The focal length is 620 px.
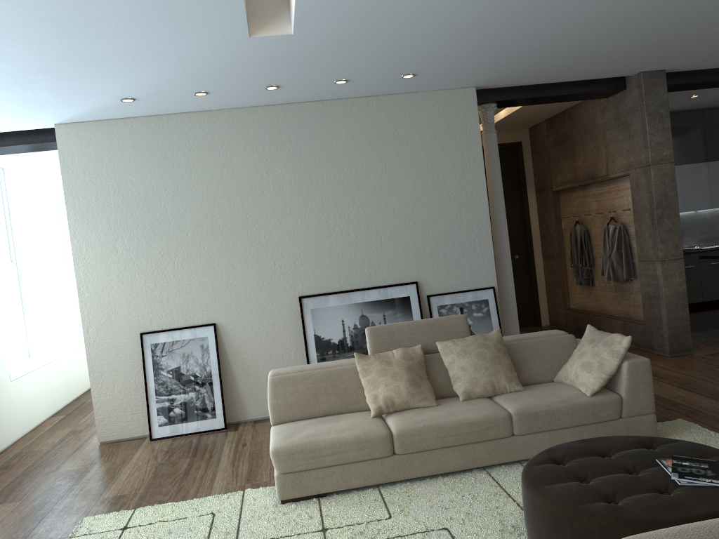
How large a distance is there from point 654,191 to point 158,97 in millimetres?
4969

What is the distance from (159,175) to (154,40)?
6.87 feet

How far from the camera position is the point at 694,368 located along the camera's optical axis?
6.02 metres

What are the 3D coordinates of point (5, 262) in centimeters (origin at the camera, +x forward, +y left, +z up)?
(742, 422, 9)

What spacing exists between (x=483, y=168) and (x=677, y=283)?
7.94ft

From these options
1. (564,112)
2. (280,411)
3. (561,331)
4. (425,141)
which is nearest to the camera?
(280,411)

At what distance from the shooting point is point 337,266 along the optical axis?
608 centimetres

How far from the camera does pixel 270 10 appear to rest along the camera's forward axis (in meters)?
4.08

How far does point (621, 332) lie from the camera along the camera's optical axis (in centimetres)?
745

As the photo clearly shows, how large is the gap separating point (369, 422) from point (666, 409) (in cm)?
246

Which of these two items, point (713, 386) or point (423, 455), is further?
point (713, 386)

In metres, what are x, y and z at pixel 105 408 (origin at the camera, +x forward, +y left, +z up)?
(5.84, 2.38, -1.30)

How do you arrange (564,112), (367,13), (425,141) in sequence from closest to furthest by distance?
(367,13), (425,141), (564,112)

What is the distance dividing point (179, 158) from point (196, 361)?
1912 mm

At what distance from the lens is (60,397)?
25.1 ft

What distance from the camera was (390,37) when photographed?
4402 mm

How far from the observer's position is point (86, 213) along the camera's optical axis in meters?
5.77

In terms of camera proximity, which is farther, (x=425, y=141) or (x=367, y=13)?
(x=425, y=141)

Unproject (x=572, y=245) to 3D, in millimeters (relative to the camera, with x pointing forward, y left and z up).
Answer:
(8465, -2897, 329)

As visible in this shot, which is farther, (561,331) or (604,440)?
(561,331)

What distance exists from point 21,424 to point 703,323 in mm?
8262

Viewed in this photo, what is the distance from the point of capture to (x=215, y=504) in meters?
4.00

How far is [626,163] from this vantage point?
690 cm
